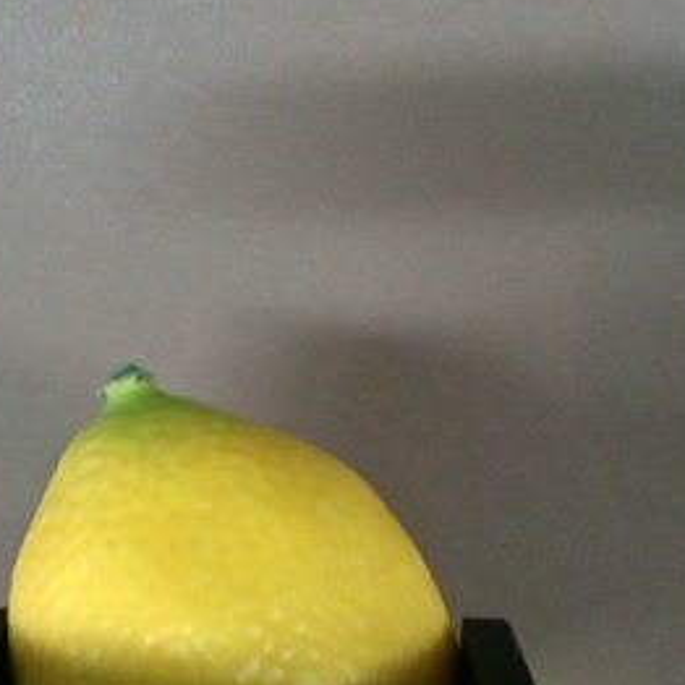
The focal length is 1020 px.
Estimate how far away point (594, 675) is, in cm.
24.2
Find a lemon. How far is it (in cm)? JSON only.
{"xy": [233, 647], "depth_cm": 12.7}
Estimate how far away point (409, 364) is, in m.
0.228
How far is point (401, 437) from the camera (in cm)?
23.1
